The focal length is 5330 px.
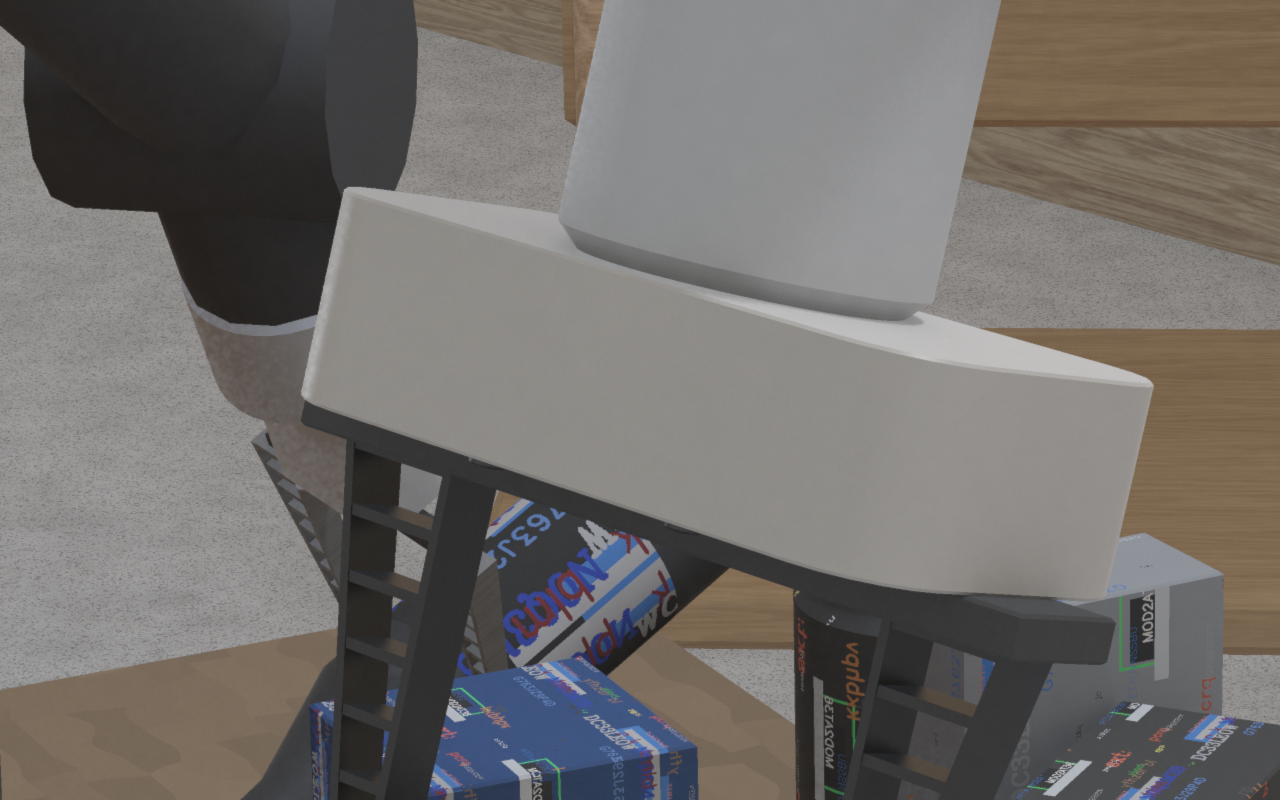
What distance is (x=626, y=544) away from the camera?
165.9 cm

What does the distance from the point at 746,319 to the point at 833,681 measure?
3.226 ft

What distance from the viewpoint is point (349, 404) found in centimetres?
68.8

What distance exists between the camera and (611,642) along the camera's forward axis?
5.446ft

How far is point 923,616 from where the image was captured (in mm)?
649

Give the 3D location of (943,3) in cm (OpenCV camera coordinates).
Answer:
(3.8, -4.9, 66.1)

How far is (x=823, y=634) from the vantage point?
1.622 m

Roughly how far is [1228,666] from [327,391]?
9.737 ft

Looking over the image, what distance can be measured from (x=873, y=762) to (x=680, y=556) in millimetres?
1010

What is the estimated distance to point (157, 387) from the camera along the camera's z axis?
427.5 cm

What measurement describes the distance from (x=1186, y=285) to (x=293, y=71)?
10.204 feet

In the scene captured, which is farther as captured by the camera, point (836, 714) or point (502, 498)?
point (502, 498)

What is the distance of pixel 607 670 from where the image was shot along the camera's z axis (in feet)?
5.475

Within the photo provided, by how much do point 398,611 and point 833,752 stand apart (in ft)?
0.467

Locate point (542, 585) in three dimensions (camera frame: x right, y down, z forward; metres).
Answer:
(-0.030, 0.057, 1.648)

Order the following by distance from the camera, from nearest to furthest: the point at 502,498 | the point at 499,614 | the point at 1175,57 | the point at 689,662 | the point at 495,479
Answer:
the point at 495,479 → the point at 499,614 → the point at 689,662 → the point at 502,498 → the point at 1175,57

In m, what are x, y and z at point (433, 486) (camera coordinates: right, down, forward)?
(-0.061, 0.026, 1.573)

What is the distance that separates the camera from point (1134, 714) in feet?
4.821

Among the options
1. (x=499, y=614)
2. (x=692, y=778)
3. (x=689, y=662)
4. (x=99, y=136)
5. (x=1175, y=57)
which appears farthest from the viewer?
(x=1175, y=57)

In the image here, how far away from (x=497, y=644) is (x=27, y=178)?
3348mm

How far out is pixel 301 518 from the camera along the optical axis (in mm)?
1643
